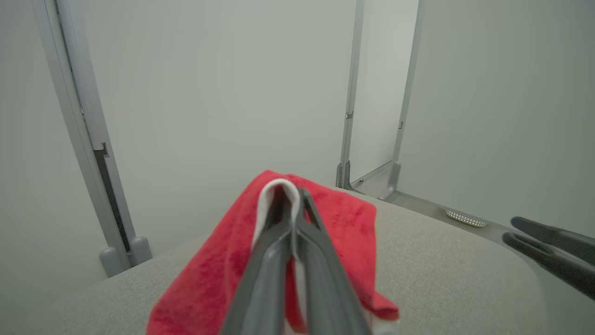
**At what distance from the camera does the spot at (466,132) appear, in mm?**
About 1102 mm.

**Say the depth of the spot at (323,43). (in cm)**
About 90.2 cm.

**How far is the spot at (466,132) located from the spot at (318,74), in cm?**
About 79.0 cm.

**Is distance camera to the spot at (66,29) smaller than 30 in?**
Yes.

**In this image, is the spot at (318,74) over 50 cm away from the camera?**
Yes.

